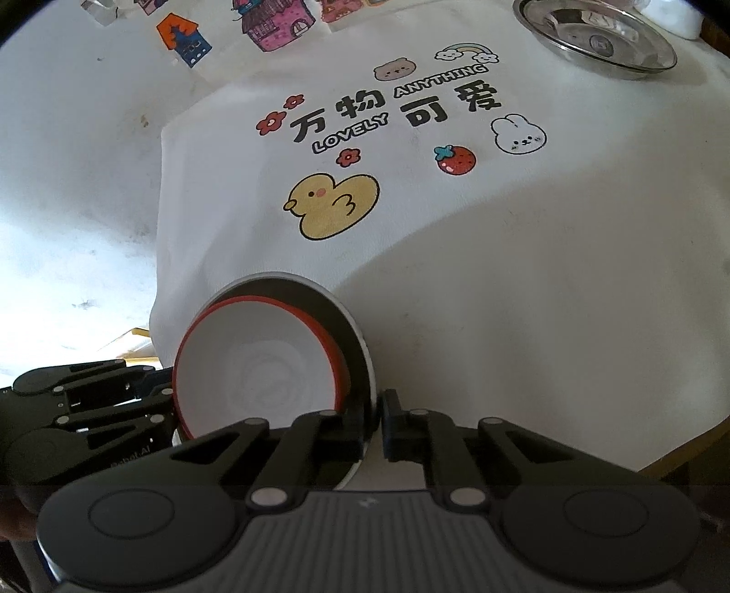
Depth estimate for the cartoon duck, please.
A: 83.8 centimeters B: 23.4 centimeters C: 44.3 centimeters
B
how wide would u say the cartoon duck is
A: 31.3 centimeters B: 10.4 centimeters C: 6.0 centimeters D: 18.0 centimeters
C
